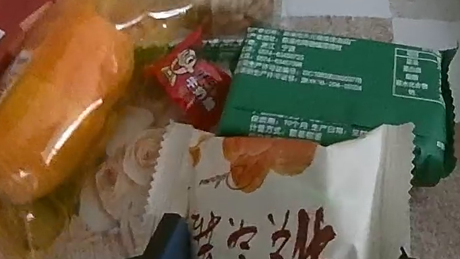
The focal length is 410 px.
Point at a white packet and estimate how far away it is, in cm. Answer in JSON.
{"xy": [297, 229], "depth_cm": 9.6}
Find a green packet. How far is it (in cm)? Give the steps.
Location: (323, 89)
Edges: (229, 92), (453, 119)
Apparent size = √((453 - 229)² + (119 - 92)²) = 226 px
True size ≈ 7.1 cm
Depth = focal length · true size / apparent size = 410 · 7.1 / 226 = 12.9 cm
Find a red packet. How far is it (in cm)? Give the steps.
Location: (198, 86)
Edges: (175, 102), (219, 68)
Apparent size = √((219 - 175)² + (102 - 68)²) = 56 px
True size ≈ 2.0 cm
Depth = focal length · true size / apparent size = 410 · 2.0 / 56 = 14.6 cm
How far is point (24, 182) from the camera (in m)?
0.113
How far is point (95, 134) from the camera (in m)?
0.135
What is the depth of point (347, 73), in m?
0.125
